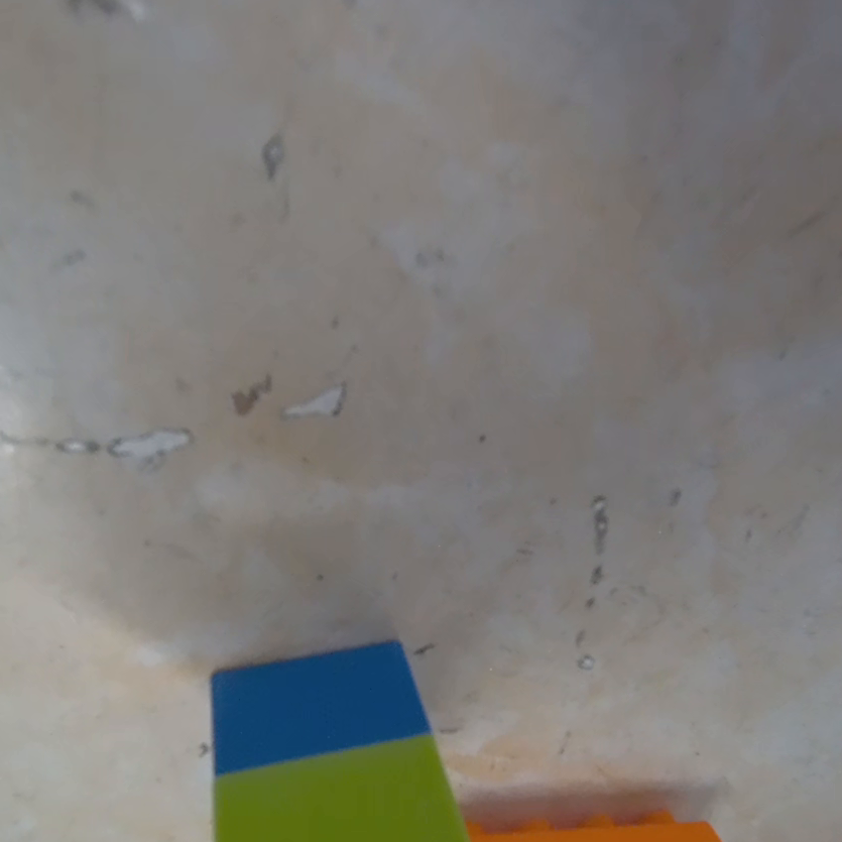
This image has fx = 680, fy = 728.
Question: What's the physical length of the small blue brick in m? A rough figure will do.
Answer: 0.03m

Question: Need depth of the small blue brick from the camera. Measure in m. A rough figure will do.
Answer: 0.09m

